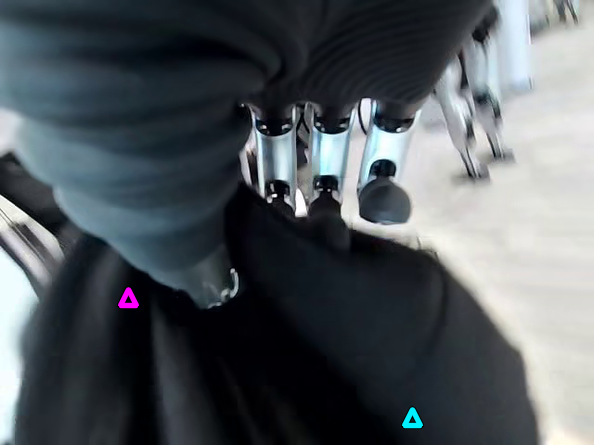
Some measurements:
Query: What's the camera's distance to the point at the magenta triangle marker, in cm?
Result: 8.4 cm
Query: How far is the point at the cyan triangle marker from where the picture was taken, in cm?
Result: 8.5 cm
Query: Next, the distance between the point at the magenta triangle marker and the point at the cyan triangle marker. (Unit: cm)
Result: 8.9 cm
